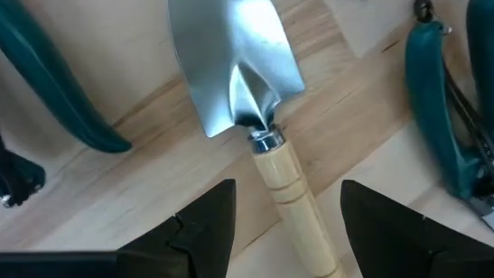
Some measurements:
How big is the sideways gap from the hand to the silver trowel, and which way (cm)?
2.0cm left.
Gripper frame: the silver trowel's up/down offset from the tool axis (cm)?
4.7cm up.
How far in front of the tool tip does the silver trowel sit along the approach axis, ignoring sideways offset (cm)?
1.4cm.
